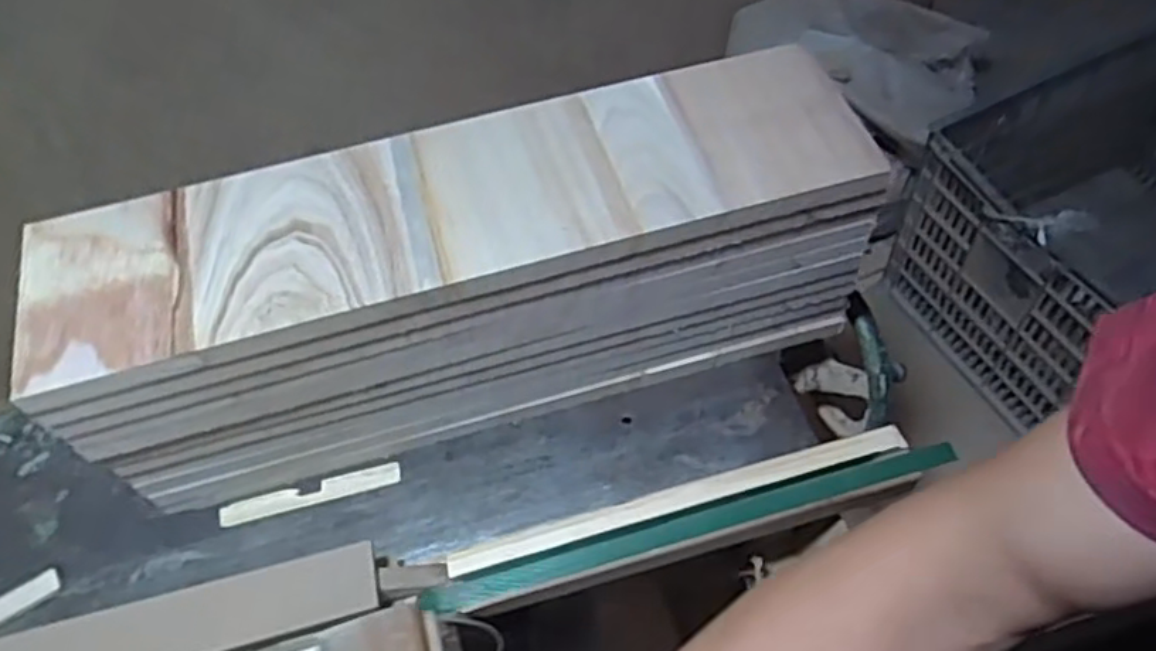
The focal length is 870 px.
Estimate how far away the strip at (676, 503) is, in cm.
61.5
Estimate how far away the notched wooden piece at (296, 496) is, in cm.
67.2
